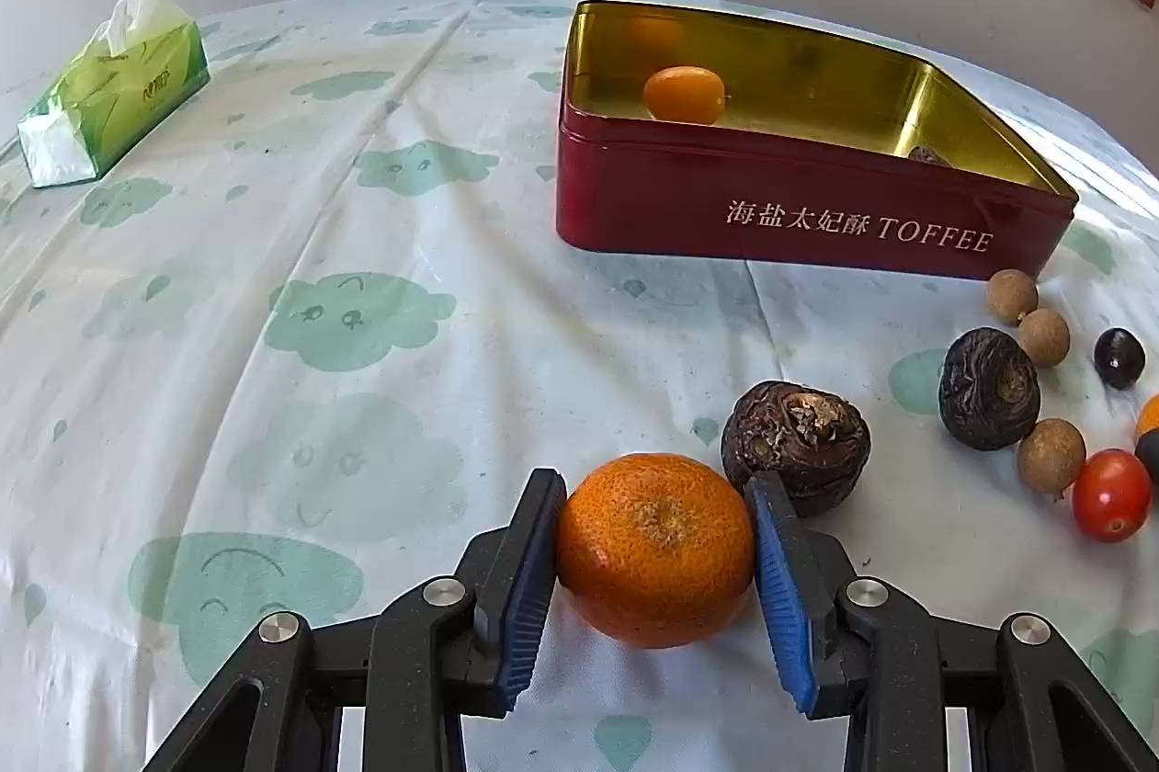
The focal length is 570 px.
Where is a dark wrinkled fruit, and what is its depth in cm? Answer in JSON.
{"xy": [805, 435], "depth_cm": 12.8}
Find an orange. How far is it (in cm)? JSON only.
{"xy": [652, 534], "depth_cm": 9.8}
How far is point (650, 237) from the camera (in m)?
0.198
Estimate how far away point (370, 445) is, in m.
0.134
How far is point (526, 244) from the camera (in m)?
0.198
